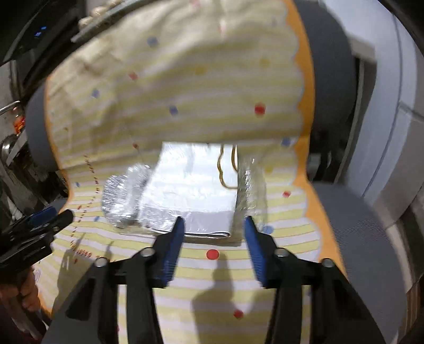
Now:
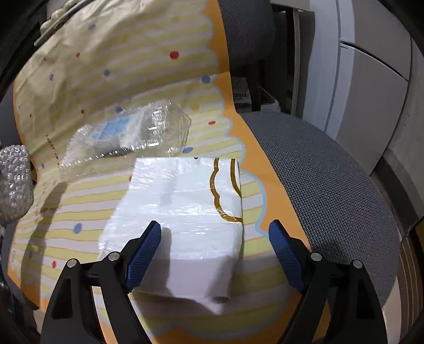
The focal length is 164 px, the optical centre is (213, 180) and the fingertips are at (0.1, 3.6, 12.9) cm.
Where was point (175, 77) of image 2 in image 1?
[254, 134]
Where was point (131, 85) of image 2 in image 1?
[203, 132]
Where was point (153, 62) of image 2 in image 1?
[235, 112]
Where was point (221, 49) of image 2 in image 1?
[308, 112]
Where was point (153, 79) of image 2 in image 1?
[230, 131]
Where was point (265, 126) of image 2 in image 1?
[338, 208]
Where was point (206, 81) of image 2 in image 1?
[286, 145]
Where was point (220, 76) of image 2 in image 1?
[299, 141]
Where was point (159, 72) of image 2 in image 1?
[240, 125]
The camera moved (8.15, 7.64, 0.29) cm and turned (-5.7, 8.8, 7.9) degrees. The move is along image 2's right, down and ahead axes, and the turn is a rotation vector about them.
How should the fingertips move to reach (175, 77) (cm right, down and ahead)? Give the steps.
In image 1: (254, 134)
Lens distortion: too large to triangulate
Depth: about 23.3 cm
Right of the camera: about -6.6 cm
Down from the camera: about -17.5 cm
From the fingertips = (right, down, depth) - fingertips = (-6.6, -17.5, 23.3) - (0.1, 3.6, 12.9) = (-6.7, -21.1, 10.4) cm
Between the fingers? no
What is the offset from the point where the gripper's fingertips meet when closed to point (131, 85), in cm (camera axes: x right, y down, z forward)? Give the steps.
In image 1: (203, 132)
Lens distortion: too large to triangulate
Depth: about 22.4 cm
Right of the camera: about -14.4 cm
Down from the camera: about -16.7 cm
From the fingertips = (right, down, depth) - fingertips = (-14.4, -16.7, 22.4) - (0.1, 3.6, 12.9) = (-14.5, -20.3, 9.5) cm
Between the fingers? no
